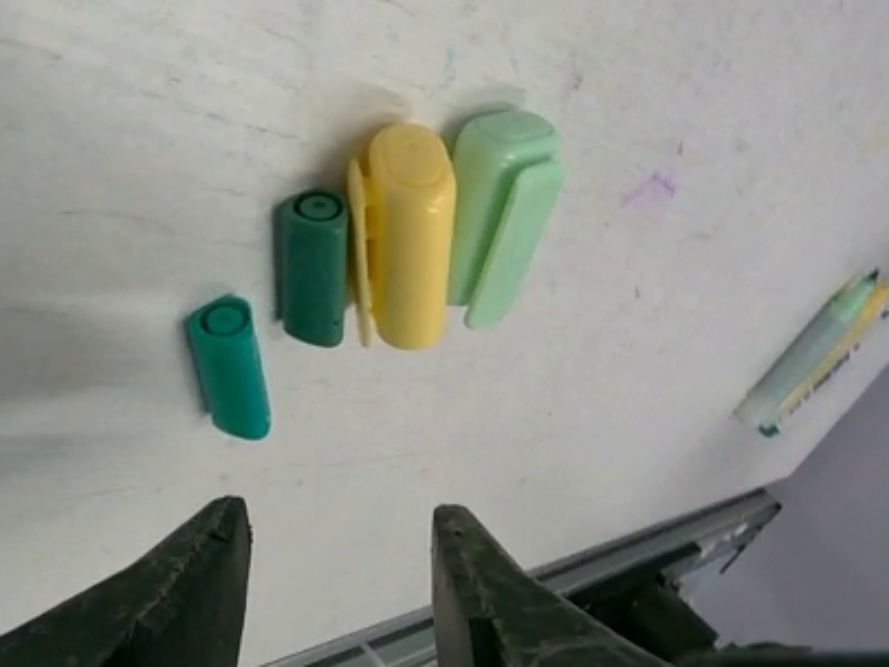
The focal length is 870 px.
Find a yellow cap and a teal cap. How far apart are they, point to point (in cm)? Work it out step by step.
Yellow cap: pixel (401, 175), depth ≈ 14.9 cm
Teal cap: pixel (221, 326), depth ≈ 15.8 cm
Gap in the image plane ≈ 4.1 cm
Depth gap = 15.8 - 14.9 = 0.9 cm
Straight-line distance = √(gap in the image plane² + depth gap²) = √(4.1² + 0.9²) = 4.2 cm
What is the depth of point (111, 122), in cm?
12.4
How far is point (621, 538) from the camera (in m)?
0.51
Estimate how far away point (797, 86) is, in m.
0.26
